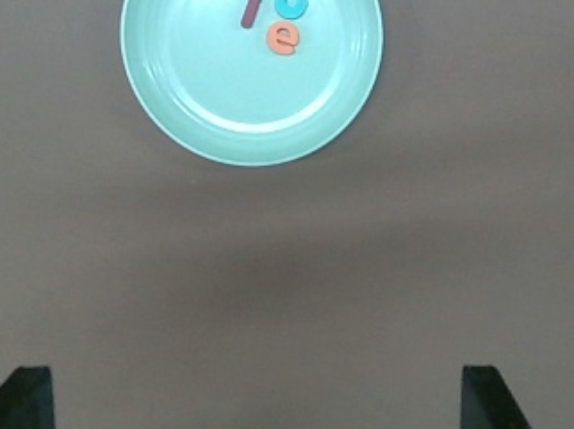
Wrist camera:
Query: Any green plate in view? Answer yes or no.
Result: Yes.
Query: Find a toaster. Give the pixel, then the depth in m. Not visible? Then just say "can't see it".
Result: can't see it
